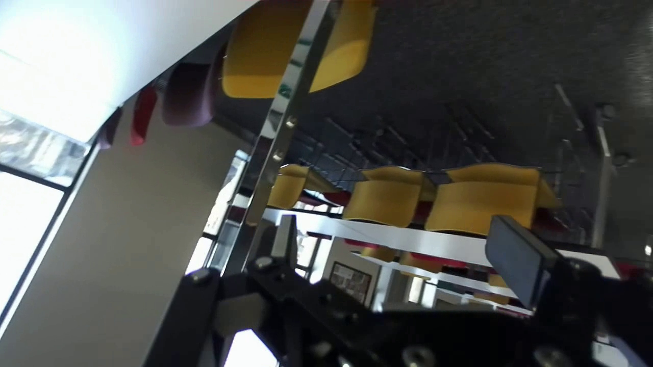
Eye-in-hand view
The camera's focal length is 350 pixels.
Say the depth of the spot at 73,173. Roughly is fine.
312 cm.
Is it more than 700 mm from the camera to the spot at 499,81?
Yes.
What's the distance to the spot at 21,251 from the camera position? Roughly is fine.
The spot at 21,251 sits about 288 cm away.
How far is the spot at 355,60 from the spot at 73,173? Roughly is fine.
Just about 336 cm.
